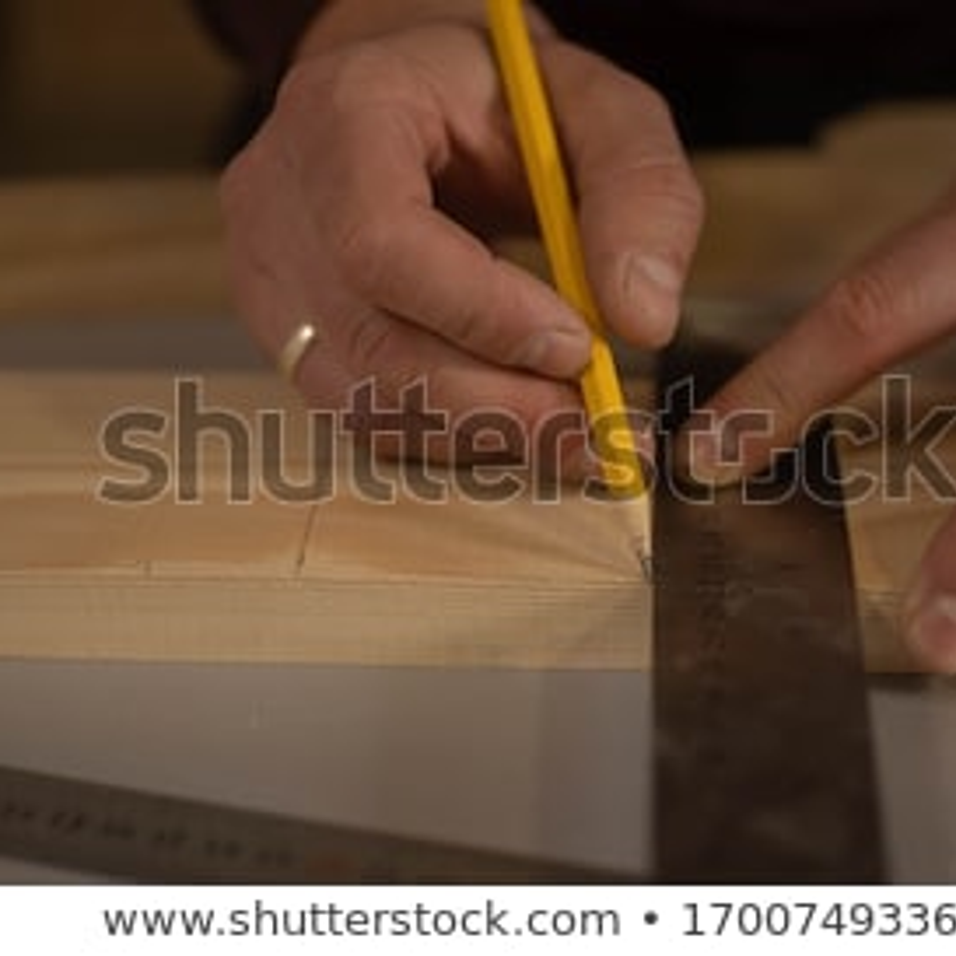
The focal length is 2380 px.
From where the picture was taken, the metal ruler at column 758, row 667 is about 46.9 cm away.
When pixel column 646, row 194 and pixel column 201, row 327 are compared by distance to the camera, the closer is pixel column 646, row 194.
From the lens, pixel column 110, row 330 is about 60.9 cm away.
The depth of pixel column 1, row 302 is 61.6 cm.
